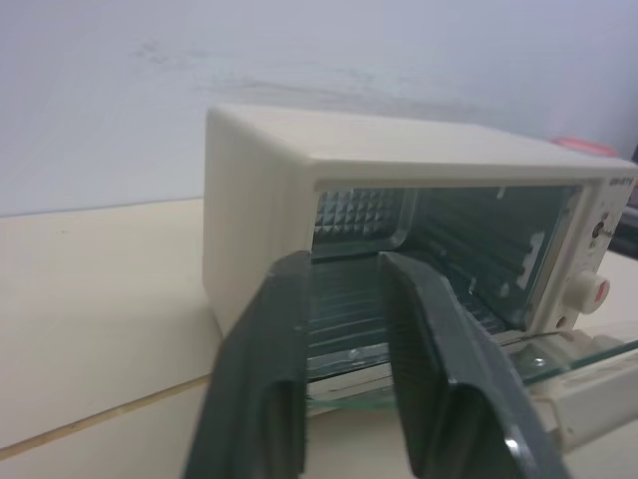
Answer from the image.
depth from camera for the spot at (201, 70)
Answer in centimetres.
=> 53.9
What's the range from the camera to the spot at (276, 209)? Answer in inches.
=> 7.4
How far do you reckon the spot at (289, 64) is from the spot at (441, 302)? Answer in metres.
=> 0.603
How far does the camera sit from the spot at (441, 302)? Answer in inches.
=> 2.8
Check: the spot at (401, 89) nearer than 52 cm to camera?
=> Nope
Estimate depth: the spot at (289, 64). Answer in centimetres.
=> 59.9
